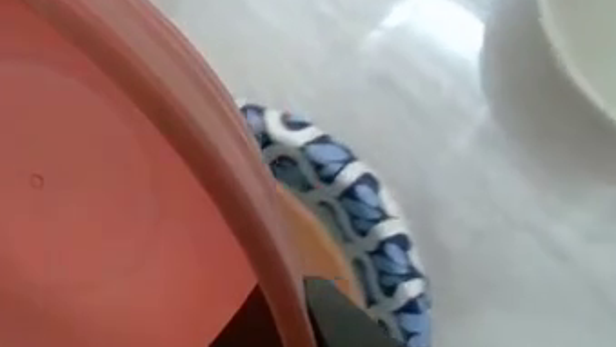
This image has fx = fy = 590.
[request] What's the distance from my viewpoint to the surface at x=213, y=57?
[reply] 34.8 cm
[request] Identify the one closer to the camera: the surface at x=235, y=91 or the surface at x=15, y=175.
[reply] the surface at x=15, y=175
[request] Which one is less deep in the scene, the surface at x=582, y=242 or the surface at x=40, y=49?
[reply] the surface at x=40, y=49
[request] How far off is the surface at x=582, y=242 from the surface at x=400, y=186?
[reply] 8.7 cm
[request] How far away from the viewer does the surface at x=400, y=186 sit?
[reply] 31.8 cm
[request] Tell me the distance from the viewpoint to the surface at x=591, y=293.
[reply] 29.5 cm
